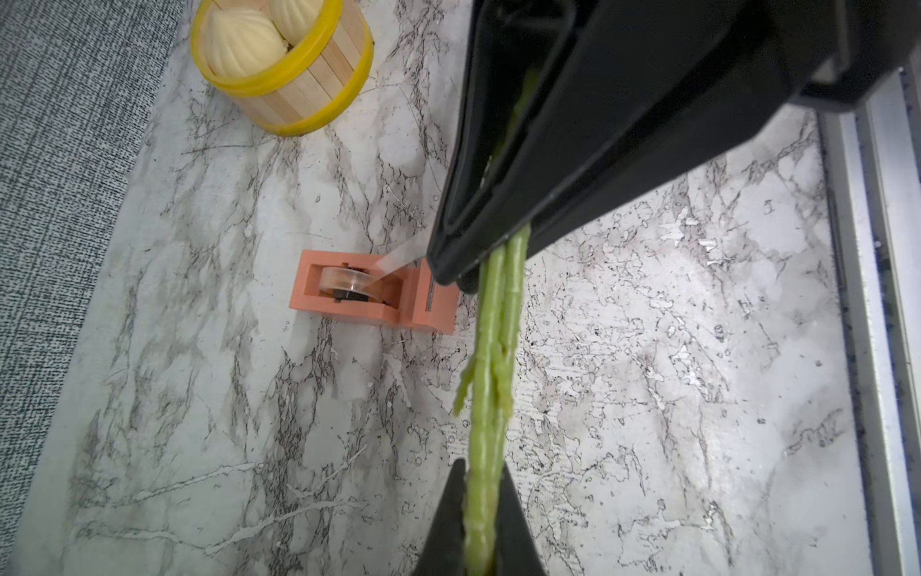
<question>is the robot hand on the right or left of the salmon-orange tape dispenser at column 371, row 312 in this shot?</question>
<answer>Right</answer>
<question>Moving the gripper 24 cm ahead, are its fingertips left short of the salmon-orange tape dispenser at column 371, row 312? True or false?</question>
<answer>False</answer>
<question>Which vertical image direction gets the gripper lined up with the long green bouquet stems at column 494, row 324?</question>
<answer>Up</answer>
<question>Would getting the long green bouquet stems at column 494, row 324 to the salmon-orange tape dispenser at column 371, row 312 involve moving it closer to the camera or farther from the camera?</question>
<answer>Farther</answer>
